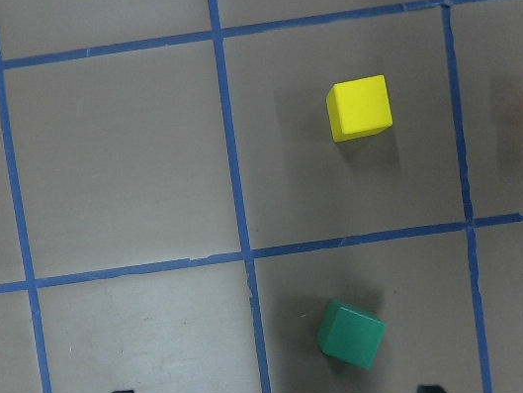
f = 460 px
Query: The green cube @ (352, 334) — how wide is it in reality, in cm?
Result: I'd put it at 6.0 cm.
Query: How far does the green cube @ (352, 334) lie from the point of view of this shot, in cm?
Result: About 44.6 cm.
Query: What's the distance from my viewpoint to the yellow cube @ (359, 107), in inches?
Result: It's roughly 17.3 in from the lens.
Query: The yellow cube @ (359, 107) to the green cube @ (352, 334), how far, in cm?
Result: About 21.8 cm.
